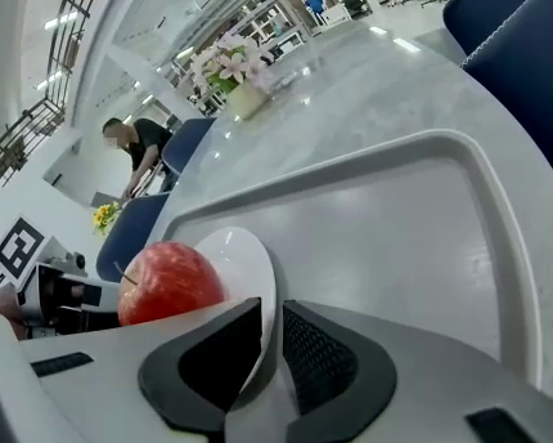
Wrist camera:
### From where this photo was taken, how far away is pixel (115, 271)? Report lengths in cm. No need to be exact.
46 cm

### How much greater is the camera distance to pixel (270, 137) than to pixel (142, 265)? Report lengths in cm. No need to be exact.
18 cm

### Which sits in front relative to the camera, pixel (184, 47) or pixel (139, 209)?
pixel (139, 209)

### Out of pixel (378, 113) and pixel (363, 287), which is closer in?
pixel (363, 287)

